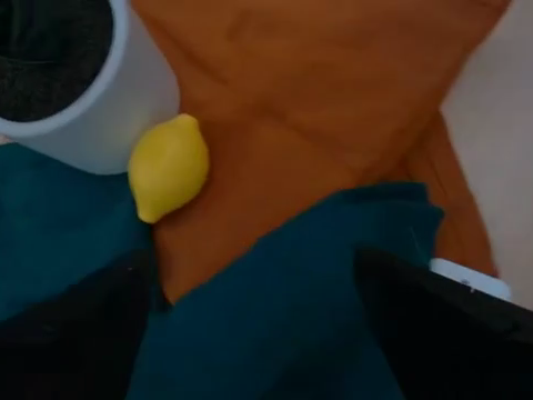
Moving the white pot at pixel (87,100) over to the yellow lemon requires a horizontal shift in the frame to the right.
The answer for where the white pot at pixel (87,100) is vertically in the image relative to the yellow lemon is up.
